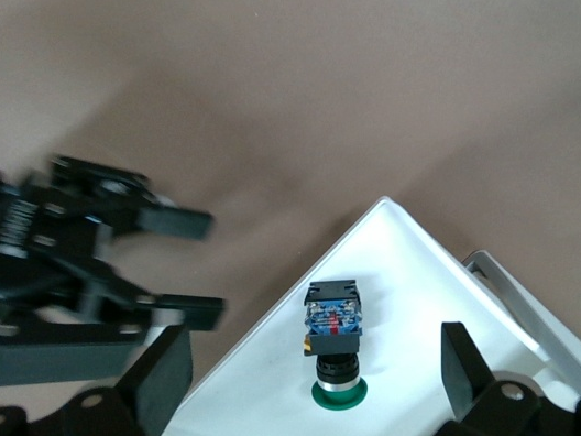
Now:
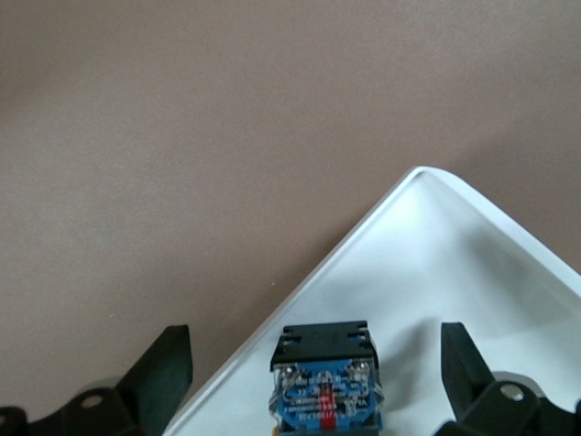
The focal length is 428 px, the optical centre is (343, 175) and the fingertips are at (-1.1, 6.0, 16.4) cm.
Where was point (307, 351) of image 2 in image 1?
[323, 295]
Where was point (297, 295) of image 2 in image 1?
[315, 268]
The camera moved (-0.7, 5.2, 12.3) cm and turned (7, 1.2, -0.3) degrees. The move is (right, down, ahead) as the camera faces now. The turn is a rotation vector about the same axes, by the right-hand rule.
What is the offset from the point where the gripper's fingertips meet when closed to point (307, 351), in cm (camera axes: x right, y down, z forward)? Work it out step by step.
In image 1: (323, 295)
Lens distortion: small
With the camera's turn undone = (323, 295) rotated by (-7, -1.2, 0.3) degrees = (312, 354)
Parallax in x = 312 - 307 = 5 px, too small to triangulate
Depth by eye ≈ 14.3 cm
Right of the camera = (x - centre x) · depth / focal length = (307 - 343) · 14.3 / 428 = -1.2 cm
Down from the camera = (y - centre y) · depth / focal length = (351 - 175) · 14.3 / 428 = 5.9 cm
Offset = (right, down, depth) - fingertips = (-1.2, 5.9, 14.3) - (-1.1, 6.0, 16.4) = (-0.1, -0.1, -2.1) cm
Between the fingers? yes
